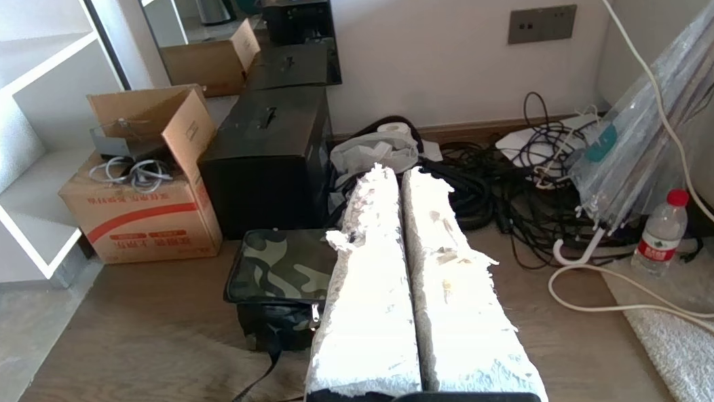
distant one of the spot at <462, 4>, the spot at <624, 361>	The spot at <462, 4>
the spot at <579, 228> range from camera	102.7 cm
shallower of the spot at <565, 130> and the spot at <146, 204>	The spot at <146, 204>
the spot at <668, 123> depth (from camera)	76.9 cm
